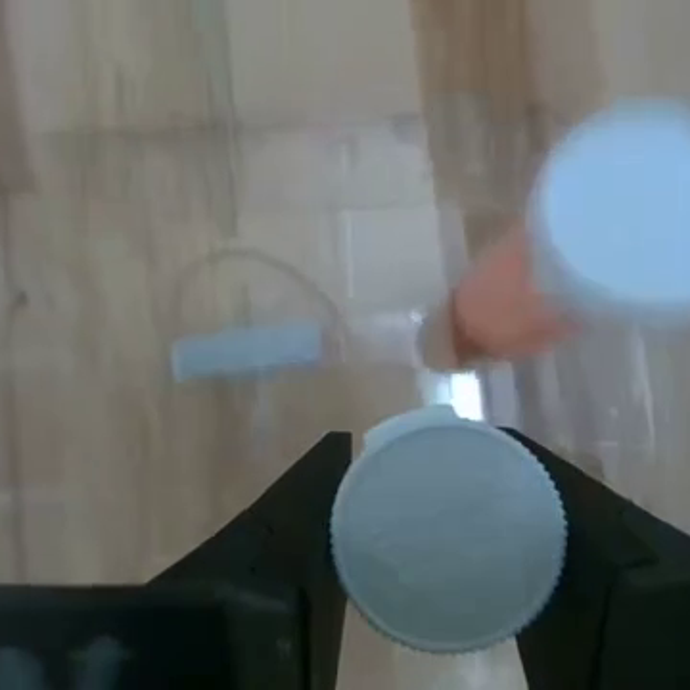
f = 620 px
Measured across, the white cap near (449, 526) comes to 2.5cm.
